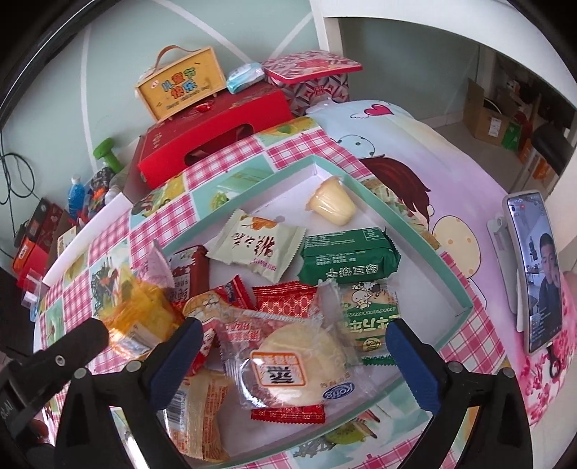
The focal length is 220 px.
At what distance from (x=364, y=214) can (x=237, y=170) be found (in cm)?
18.3

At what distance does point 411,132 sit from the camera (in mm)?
270

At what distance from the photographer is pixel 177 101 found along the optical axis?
0.395 meters

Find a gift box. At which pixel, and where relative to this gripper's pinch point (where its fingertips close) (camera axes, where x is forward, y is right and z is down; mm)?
(216, 134), offset (247, -151, -275)

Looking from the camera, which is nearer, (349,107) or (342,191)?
(342,191)

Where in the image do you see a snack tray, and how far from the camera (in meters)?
[426,249], 0.163 meters

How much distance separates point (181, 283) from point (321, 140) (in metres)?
0.265

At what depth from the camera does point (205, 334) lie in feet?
0.469

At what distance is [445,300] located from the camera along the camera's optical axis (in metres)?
0.157

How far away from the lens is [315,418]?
136 mm

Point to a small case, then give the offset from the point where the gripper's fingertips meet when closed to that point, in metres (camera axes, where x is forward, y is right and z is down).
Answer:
(182,85), offset (0.238, -0.265, -0.442)

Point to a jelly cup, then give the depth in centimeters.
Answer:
(334,202), 20.1 centimeters

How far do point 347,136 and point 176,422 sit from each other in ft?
1.250

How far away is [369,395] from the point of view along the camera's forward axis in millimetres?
141

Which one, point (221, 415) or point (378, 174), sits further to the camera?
point (378, 174)

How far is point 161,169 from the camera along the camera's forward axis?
36.8cm

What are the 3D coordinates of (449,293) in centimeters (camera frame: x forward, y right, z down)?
(15.1, 13.2, 3.3)

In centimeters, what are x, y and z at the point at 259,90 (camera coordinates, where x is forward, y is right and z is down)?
(38.8, -7.4, -36.2)

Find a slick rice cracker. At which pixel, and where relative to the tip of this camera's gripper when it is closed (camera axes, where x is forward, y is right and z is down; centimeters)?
(289, 364), offset (-1.6, -0.3, 2.5)

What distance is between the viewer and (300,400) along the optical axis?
0.116 meters

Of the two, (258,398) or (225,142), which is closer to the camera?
(258,398)

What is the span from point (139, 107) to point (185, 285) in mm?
595
